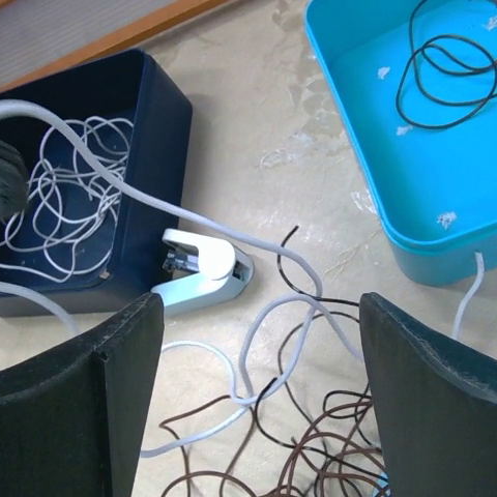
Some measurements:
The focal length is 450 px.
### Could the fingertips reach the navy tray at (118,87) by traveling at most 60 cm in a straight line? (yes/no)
yes

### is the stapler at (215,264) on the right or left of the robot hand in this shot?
left

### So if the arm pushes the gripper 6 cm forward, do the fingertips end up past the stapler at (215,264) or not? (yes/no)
no

